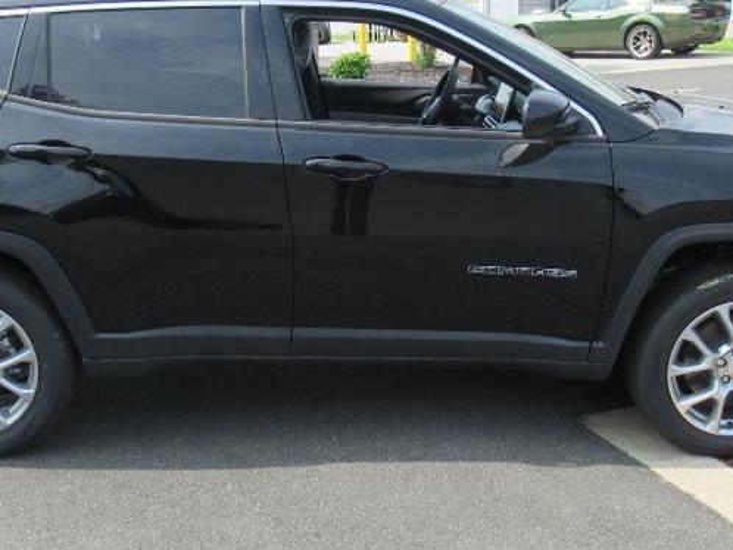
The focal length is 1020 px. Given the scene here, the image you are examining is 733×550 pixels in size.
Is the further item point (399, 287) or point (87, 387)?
point (87, 387)

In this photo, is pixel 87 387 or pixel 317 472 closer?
pixel 317 472

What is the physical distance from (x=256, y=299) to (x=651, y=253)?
150 cm

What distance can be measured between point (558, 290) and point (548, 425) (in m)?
0.73

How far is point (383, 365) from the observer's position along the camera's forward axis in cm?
406

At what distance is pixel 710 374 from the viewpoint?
3954 millimetres

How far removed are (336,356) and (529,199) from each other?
3.14 feet

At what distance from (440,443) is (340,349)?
0.58 meters

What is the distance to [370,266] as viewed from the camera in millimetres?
3855

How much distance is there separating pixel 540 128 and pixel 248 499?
172 cm

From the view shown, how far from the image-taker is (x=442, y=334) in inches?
155

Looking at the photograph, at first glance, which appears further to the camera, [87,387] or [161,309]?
[87,387]

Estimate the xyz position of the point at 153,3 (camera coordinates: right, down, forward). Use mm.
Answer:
(-821, -1048, 3918)

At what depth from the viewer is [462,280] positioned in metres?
3.86

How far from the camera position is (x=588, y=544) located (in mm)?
3375

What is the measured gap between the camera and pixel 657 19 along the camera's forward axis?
68.7 ft

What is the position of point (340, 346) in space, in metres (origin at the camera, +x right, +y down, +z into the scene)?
(-0.10, 0.28, 3.97)

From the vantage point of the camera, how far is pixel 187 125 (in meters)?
3.82

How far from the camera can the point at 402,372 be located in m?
4.85

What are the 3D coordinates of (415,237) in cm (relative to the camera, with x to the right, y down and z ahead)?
(18, -14, 381)

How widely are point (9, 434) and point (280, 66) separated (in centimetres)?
178
